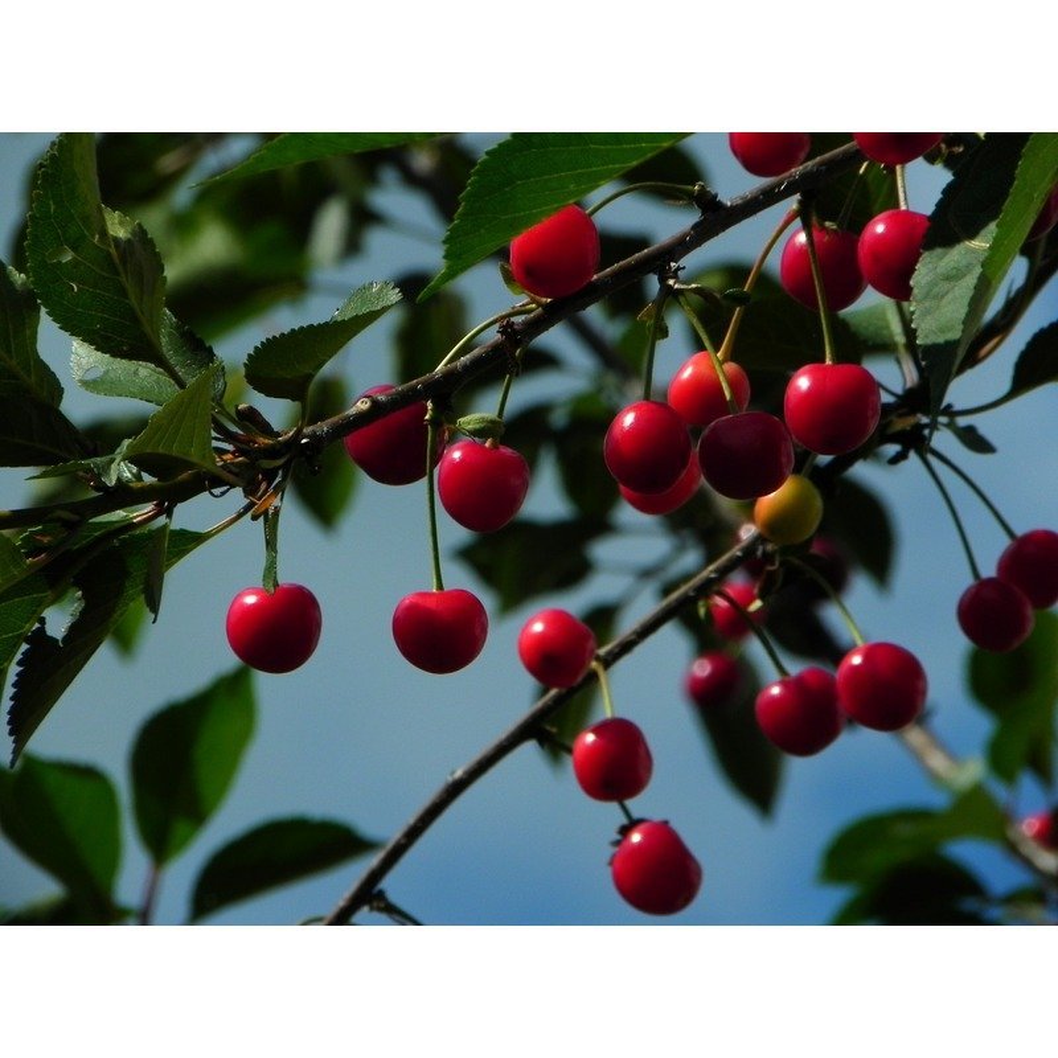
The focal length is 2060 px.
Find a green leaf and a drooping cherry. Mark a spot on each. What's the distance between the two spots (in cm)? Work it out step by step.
Green leaf: pixel (536, 185), depth: about 39.4 cm
Drooping cherry: pixel (441, 628), depth: about 41.9 cm
Offset across the image: about 8.8 cm
Depth offset = 41.9 - 39.4 = 2.5 cm
Total distance = sqrt(offset across the image^2 + depth offset^2) = sqrt(8.8^2 + 2.5^2) = 9.1 cm
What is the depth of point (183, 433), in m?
0.369
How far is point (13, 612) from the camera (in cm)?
38.4
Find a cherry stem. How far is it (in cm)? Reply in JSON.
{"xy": [433, 493], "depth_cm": 41.7}
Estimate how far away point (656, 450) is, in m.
0.406
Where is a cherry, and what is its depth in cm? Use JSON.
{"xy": [393, 443], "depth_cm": 41.3}
